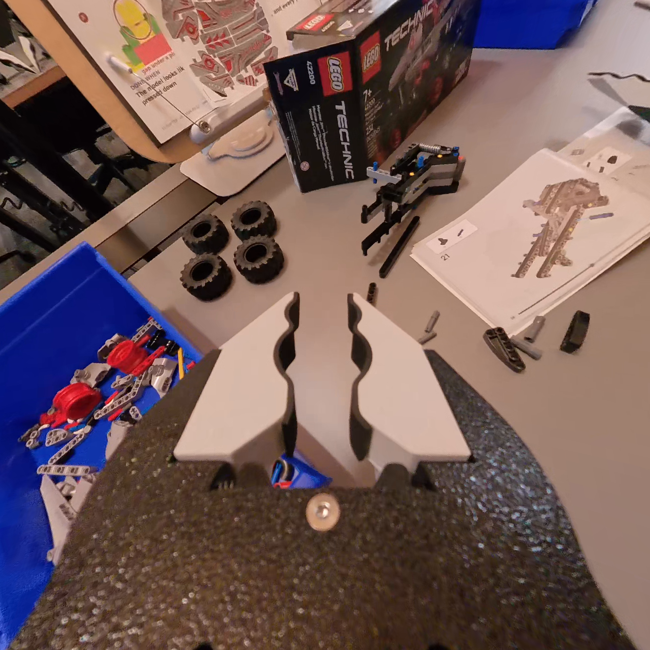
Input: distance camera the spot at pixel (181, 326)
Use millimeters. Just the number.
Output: 316
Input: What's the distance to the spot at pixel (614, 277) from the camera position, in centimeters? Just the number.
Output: 23.7
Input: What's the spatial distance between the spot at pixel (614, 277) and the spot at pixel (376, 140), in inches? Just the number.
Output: 11.1
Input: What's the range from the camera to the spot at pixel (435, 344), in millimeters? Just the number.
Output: 245
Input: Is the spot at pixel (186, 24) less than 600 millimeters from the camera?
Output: Yes.
